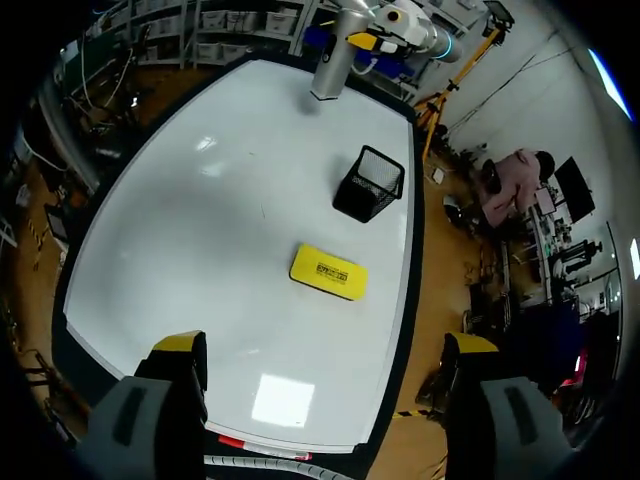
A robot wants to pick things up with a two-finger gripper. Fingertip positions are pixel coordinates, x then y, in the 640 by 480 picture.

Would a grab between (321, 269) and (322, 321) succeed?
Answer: No

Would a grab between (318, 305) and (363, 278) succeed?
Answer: No

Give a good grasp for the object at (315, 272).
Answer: [[320, 298], [335, 254]]

